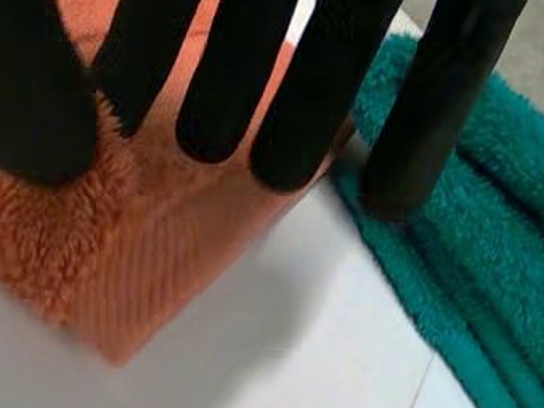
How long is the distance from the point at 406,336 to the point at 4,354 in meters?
0.14

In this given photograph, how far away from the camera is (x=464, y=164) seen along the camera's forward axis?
0.20 meters

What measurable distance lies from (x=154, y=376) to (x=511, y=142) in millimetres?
125

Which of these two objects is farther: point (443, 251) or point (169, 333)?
point (443, 251)

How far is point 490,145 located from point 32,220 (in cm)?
13.6

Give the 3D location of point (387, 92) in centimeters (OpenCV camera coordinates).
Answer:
(3.7, -3.6, 21.1)

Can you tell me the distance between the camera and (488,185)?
200 mm

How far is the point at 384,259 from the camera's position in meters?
0.22

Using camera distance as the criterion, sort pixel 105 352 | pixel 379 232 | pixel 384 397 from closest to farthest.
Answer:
pixel 105 352 → pixel 384 397 → pixel 379 232

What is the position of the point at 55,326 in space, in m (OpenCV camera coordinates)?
(-0.043, 0.024, 0.120)

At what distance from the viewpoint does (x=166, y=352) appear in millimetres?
137

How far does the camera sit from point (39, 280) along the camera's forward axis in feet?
0.39

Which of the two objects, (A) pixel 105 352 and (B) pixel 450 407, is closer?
(A) pixel 105 352

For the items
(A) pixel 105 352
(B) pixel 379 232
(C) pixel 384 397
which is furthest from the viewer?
(B) pixel 379 232

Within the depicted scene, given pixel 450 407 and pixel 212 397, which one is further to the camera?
pixel 450 407

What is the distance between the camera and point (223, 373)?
0.15 metres

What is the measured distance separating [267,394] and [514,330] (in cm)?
8.8

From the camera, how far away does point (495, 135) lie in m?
0.20

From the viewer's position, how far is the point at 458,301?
210 millimetres

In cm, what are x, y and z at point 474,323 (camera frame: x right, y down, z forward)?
(6.3, 3.8, 20.8)

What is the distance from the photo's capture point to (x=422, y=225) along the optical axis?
0.700ft

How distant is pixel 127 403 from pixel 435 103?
0.08 m

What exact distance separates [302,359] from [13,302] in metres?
0.08
